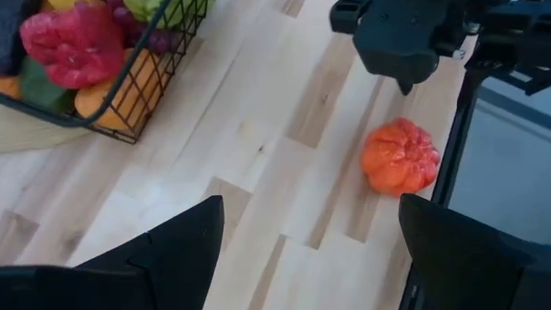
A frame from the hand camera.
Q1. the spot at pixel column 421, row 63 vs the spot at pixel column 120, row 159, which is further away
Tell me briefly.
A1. The spot at pixel column 120, row 159 is farther.

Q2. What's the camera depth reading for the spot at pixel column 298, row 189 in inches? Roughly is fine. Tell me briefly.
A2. It's roughly 13 inches from the lens.

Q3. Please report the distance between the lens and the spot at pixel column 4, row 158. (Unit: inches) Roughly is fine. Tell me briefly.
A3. I'd say 12 inches.

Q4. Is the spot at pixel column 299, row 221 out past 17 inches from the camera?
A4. No

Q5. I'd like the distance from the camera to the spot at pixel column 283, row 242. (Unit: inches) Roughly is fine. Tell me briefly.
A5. Estimated at 12 inches.

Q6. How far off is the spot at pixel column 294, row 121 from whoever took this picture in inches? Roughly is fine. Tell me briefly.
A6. It's roughly 14 inches from the lens.

